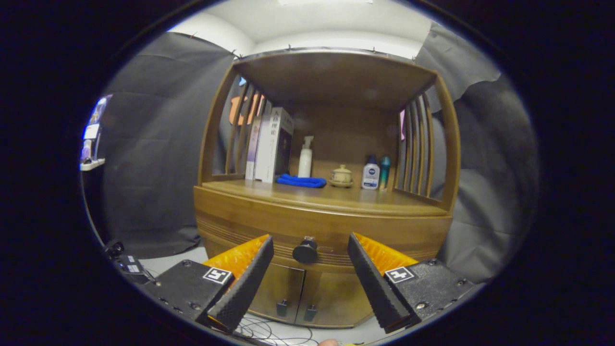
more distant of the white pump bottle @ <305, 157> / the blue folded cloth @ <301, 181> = The white pump bottle
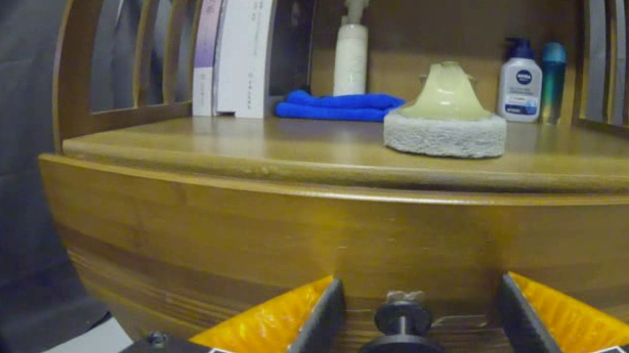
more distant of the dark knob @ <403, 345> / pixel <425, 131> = Pixel <425, 131>
